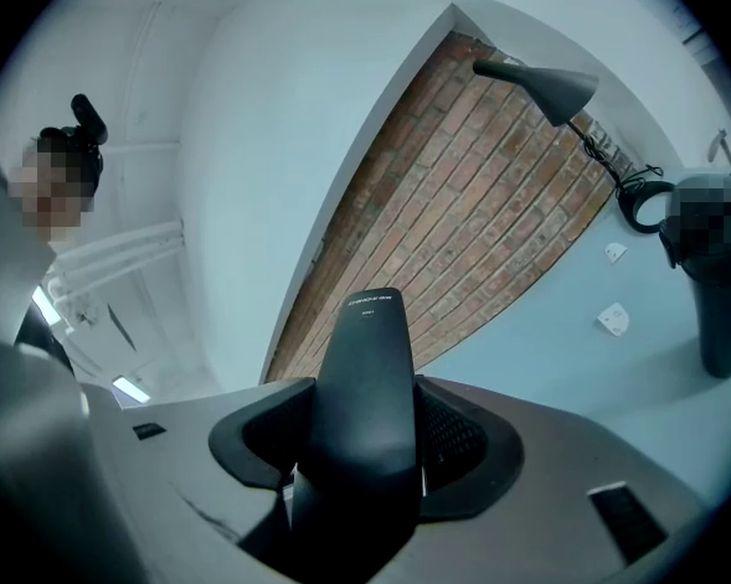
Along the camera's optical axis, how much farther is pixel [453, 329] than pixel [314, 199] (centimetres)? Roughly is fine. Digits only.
11
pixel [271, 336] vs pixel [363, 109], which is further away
pixel [271, 336]
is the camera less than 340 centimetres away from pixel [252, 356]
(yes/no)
yes
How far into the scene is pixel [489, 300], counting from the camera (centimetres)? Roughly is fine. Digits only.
56
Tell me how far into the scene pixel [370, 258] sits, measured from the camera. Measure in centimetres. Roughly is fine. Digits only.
70
